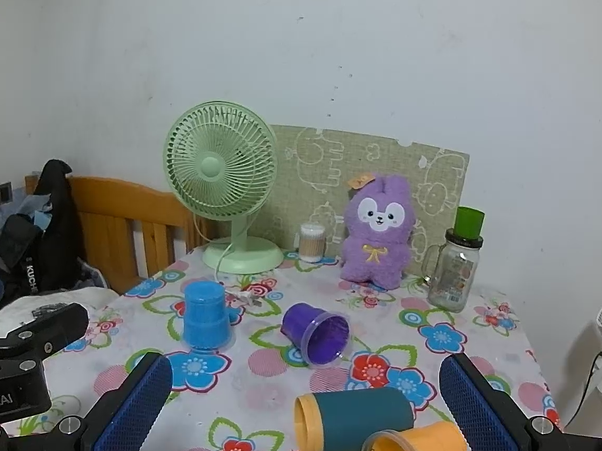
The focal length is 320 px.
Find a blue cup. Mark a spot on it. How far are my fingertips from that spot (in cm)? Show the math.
Where the fingertips would meet: pixel (308, 352), depth ≈ 12.9 cm
Blue cup: pixel (207, 315), depth ≈ 38.9 cm
Forward = object depth − fingertip depth = 38.9 − 12.9 = 26.0 cm
Right of the fingertips ≈ -12.4 cm
Down from the fingertips ≈ 2.8 cm
Distance = √(forward² + right² + down²) = √(26.0² + (-12.4)² + 2.8²) = 28.9 cm
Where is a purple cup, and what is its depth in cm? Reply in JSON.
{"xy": [308, 336], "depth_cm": 37.9}
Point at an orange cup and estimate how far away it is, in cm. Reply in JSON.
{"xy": [419, 447], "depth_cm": 21.5}
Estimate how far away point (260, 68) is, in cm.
62.5
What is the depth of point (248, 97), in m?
0.66
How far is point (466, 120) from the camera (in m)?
0.55
